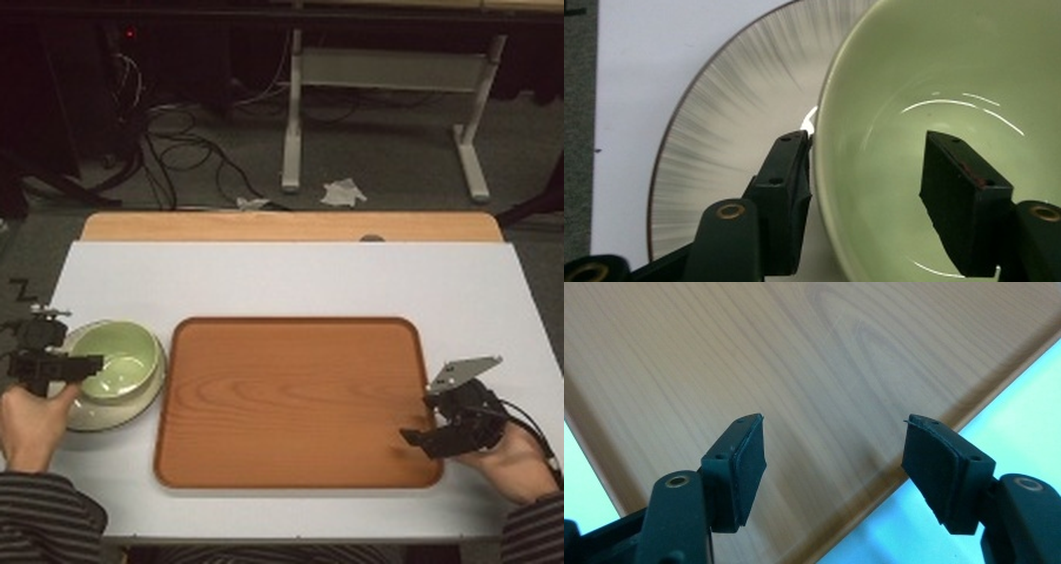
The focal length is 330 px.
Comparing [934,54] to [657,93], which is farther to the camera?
[657,93]

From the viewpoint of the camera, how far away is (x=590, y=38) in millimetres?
813

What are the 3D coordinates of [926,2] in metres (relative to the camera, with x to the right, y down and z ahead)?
(0.036, -0.044, 0.101)

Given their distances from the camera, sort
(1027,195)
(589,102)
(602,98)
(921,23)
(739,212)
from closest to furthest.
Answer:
(739,212) < (921,23) < (1027,195) < (602,98) < (589,102)

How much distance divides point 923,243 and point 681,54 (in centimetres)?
14.3

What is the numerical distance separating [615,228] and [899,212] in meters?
0.121

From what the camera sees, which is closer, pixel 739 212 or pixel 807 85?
pixel 739 212

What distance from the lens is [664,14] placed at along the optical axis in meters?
0.172

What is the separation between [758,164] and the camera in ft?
0.478

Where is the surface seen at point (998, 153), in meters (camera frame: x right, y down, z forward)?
(0.082, 0.005, 0.138)

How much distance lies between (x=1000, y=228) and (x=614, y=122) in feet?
0.531

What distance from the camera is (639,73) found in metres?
0.163

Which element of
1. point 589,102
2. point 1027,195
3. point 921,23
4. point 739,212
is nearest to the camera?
point 739,212

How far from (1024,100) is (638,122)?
0.171 m

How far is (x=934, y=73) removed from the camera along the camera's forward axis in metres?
0.131

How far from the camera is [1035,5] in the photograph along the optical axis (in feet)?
0.339

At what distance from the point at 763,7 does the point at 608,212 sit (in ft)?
0.400

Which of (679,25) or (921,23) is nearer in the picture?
(921,23)

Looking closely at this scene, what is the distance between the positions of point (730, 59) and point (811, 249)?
0.282ft

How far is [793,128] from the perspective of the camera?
150 mm

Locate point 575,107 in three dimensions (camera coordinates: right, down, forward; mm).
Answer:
(-532, -74, 770)

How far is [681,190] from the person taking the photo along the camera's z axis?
12.6cm

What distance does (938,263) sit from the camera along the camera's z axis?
12.9cm
